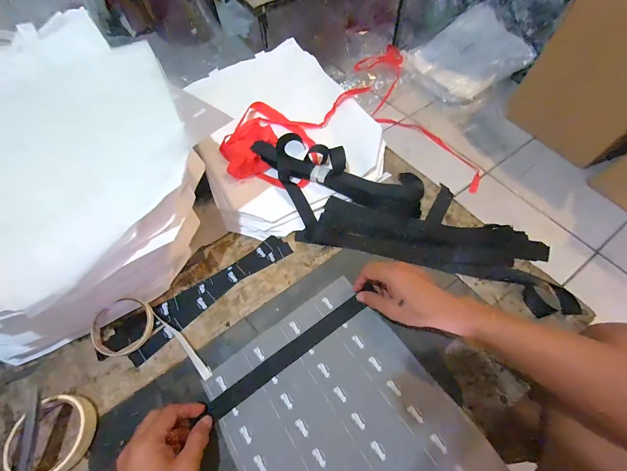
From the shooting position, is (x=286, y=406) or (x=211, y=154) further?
(x=211, y=154)

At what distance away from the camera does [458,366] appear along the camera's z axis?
1.225 feet

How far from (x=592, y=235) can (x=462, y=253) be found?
80.1cm

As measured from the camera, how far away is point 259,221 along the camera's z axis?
48.6 cm

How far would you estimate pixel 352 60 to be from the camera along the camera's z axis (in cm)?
134.5

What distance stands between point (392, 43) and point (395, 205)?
1.246 meters

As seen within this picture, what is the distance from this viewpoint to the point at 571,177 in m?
0.946

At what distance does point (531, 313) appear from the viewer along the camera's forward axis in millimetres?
399

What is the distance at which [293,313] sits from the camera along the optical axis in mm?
424

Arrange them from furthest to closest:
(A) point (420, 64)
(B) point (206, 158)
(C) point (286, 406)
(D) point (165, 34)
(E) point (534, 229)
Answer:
1. (D) point (165, 34)
2. (A) point (420, 64)
3. (E) point (534, 229)
4. (B) point (206, 158)
5. (C) point (286, 406)

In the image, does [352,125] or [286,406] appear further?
[352,125]

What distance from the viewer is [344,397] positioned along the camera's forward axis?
363 mm

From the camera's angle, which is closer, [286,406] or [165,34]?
[286,406]

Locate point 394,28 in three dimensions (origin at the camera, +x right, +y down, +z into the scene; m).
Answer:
(0.392, -1.000, 1.322)

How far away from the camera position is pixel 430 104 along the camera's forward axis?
3.672 feet

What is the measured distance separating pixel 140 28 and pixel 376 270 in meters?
2.138

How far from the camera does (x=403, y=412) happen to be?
1.141 ft

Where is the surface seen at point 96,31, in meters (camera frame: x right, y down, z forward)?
(-0.377, -0.353, 0.474)

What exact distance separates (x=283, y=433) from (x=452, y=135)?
1.166 m

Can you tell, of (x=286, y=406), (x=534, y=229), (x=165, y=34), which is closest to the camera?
(x=286, y=406)

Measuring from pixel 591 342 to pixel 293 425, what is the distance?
0.357 meters

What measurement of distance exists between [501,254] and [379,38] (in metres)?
1.352

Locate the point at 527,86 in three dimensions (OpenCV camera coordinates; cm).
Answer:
(90.6, -63.0, 115.7)
